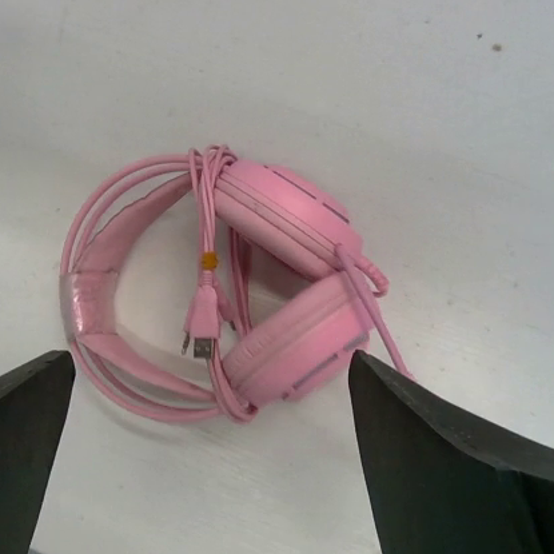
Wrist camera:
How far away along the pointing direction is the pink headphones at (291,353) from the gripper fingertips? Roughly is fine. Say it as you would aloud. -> Eighty-one millimetres.
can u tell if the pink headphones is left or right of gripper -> Right.
